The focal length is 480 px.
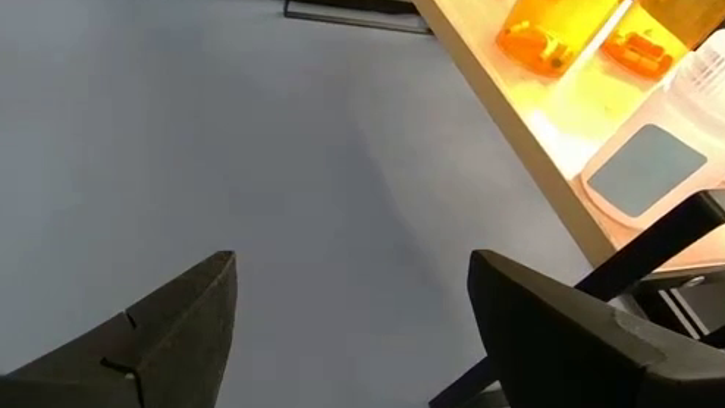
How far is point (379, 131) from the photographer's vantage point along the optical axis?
1.318 ft

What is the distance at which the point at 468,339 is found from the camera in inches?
11.69

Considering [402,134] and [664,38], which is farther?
[402,134]

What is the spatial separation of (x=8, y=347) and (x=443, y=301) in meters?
0.238

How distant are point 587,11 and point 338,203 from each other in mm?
185

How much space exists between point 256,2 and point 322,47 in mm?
89

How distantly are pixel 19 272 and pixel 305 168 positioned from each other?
18.8 centimetres

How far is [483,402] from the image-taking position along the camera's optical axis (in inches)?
10.75

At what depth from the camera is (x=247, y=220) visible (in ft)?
0.978

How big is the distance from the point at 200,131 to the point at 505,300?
0.936 ft

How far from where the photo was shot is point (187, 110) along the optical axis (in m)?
0.342

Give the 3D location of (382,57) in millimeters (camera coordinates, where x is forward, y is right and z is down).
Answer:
(482, 19, -147)

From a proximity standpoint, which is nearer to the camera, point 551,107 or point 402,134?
point 551,107

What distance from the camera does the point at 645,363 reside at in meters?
0.066

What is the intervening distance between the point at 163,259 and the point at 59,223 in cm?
6.1

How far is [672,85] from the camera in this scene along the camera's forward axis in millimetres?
152

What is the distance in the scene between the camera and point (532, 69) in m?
0.230

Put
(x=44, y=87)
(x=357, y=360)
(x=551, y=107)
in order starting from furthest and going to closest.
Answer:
(x=44, y=87) > (x=357, y=360) > (x=551, y=107)

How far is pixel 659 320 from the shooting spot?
1.168 ft

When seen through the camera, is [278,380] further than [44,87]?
No

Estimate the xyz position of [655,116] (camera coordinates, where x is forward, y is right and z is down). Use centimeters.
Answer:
(15.4, 9.0, -2.7)

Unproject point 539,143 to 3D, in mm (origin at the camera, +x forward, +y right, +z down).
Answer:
(191, 68, -24)

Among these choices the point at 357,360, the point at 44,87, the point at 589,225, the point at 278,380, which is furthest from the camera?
the point at 44,87
